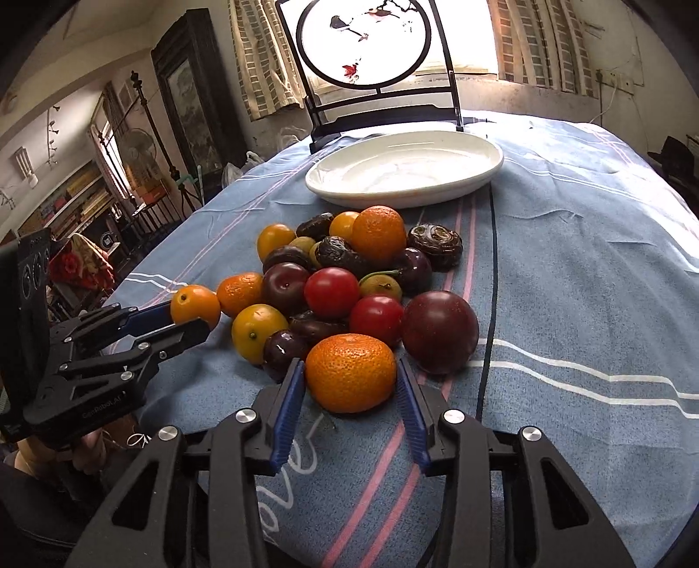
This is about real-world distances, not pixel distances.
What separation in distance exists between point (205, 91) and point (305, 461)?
1.856 meters

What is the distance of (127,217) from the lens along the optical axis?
2716 millimetres

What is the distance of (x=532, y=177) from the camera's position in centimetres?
25.4

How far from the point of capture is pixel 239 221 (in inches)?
14.48

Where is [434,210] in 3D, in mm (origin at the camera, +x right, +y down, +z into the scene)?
(83, -87, 251)

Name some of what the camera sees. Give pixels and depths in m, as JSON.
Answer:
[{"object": "dark plum", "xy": [439, 332], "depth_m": 0.114}]

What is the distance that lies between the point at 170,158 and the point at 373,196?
2290 millimetres

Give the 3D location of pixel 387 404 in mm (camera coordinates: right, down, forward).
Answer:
(17, 51, 121)

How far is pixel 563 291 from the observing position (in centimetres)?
13.6

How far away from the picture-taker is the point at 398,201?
0.233 metres

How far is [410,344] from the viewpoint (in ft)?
0.400

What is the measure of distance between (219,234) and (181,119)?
1.792m

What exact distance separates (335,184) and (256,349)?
10.75 inches

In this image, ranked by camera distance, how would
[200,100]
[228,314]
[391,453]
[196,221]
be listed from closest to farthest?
[391,453]
[228,314]
[196,221]
[200,100]

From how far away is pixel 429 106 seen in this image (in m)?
0.467

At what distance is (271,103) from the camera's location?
3.390 ft

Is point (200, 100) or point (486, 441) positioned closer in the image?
point (486, 441)

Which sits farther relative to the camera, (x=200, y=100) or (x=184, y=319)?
(x=200, y=100)
